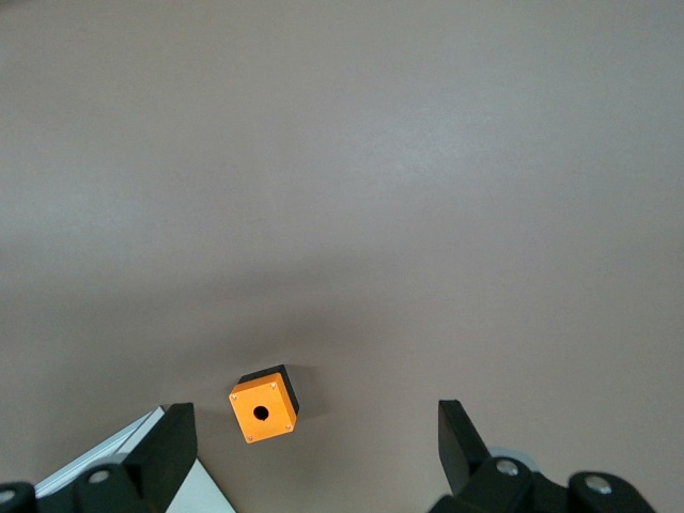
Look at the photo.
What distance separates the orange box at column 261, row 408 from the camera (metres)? Its depth is about 0.600 m.
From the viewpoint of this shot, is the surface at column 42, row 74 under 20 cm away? No.
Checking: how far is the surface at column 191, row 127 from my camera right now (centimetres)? It's 58.9 cm away.
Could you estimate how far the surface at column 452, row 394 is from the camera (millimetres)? Estimated at 631 mm.
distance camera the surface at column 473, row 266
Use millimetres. Around 600 mm.
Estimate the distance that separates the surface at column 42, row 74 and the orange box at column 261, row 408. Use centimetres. It comes to 57.4 cm.
